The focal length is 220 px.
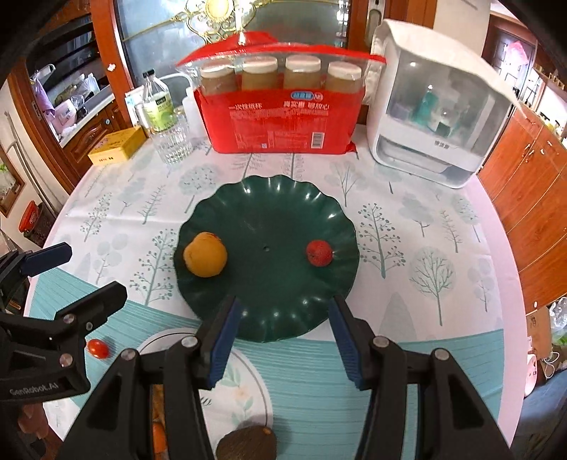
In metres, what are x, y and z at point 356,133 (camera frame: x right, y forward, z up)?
(0.173, 0.451, 0.265)

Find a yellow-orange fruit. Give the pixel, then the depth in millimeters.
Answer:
[206,259], 233 millimeters

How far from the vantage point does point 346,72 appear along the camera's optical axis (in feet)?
0.80

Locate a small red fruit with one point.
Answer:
(319,252)

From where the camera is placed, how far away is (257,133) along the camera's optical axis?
35.5 cm

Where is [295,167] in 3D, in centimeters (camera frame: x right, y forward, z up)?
(2.1, 38.1, 14.1)

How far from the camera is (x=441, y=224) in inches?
12.44

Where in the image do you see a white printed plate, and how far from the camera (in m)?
(245,386), 0.206 m

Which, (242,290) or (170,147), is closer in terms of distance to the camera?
(242,290)

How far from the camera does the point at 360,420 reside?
0.586ft

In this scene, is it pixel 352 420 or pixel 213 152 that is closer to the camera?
pixel 352 420

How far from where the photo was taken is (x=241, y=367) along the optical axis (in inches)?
8.56

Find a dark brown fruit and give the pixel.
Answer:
[247, 444]

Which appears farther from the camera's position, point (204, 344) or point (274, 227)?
point (274, 227)

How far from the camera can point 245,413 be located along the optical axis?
18.8cm

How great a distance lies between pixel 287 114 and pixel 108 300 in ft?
1.15

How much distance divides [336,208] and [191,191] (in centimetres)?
25.0

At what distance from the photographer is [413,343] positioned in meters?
0.22

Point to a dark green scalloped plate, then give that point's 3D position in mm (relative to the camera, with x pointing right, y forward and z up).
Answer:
(269, 209), at (-22, 318, 51)

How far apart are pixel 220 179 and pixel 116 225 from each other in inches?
8.87

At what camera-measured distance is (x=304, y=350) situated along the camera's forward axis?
0.748 feet

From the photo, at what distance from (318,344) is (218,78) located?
399 mm
